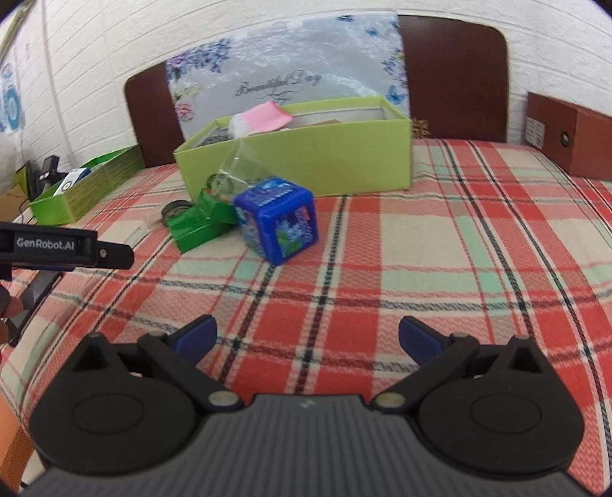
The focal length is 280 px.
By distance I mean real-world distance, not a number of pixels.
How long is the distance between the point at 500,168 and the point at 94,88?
0.965 meters

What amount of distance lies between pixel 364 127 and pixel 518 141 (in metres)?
0.408

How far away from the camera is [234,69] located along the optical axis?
462 millimetres

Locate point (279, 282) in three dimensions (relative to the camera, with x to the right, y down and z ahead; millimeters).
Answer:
(-22, 27, 227)

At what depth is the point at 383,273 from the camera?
0.218 m

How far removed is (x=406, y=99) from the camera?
17.31 inches

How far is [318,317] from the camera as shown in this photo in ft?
0.633

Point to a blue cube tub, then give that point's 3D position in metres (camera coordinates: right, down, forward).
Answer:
(277, 224), at (-0.023, -0.020, 0.223)

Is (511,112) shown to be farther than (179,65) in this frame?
No

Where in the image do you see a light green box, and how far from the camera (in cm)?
(306,161), 30.4 cm

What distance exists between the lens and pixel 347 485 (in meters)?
0.034

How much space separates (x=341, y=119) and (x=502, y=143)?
0.328 m

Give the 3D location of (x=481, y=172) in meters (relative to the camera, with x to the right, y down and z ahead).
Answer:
(0.241, -0.105, 0.329)

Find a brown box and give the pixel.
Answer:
(570,133)

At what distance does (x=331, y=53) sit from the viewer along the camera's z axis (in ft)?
1.366

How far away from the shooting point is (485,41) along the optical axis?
0.328m

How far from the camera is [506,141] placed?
42.7cm

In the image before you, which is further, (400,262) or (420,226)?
(420,226)

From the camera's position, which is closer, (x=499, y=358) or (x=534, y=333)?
(x=499, y=358)

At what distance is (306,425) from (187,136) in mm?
651
